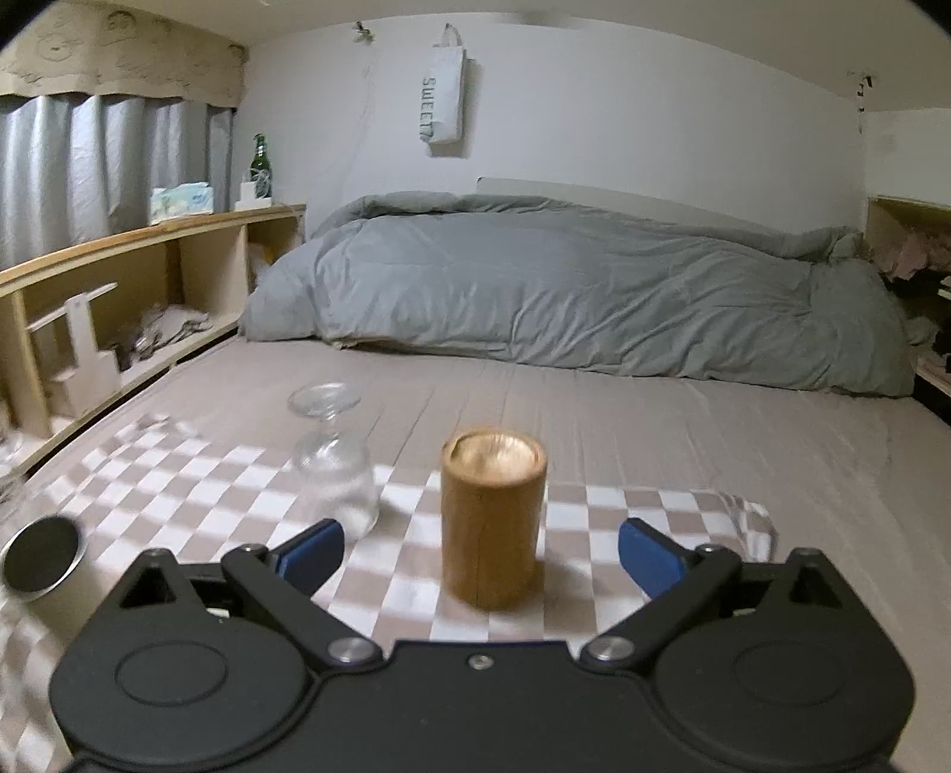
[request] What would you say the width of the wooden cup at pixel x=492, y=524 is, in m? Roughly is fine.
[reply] around 0.07 meters
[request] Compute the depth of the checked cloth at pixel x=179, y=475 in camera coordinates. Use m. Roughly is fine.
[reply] around 0.40 meters
